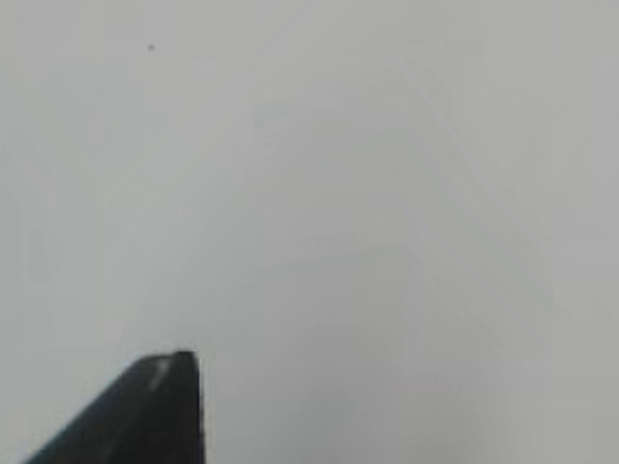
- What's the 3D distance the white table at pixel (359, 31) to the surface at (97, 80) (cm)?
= 10.6
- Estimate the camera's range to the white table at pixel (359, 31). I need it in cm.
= 46.6
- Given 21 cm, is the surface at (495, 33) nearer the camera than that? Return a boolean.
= False
